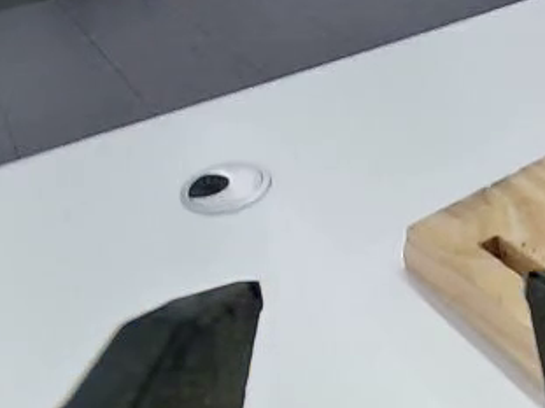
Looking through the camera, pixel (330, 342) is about 251 mm away.
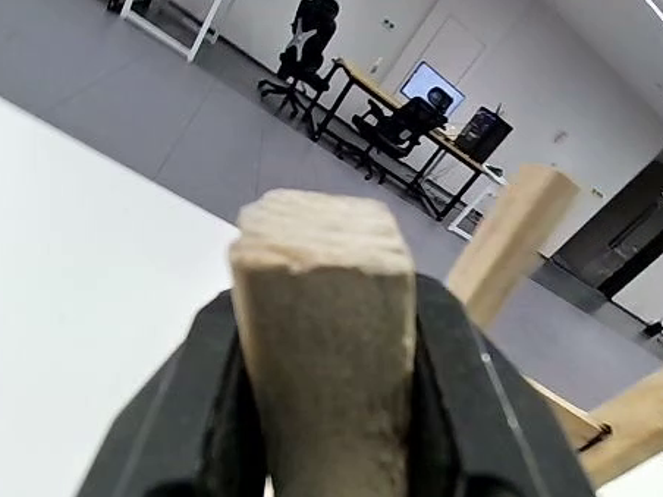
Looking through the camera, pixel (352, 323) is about 60 mm away.
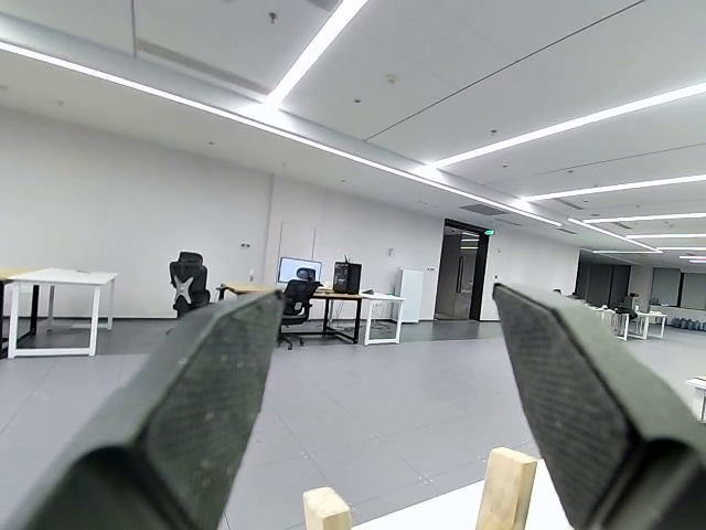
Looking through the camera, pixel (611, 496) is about 52 mm away.
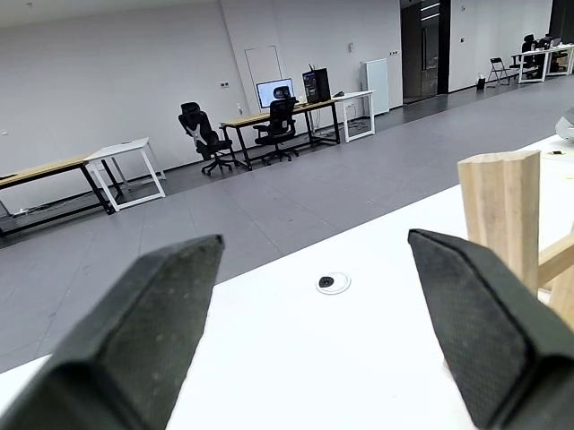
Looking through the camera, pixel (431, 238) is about 83 mm away.
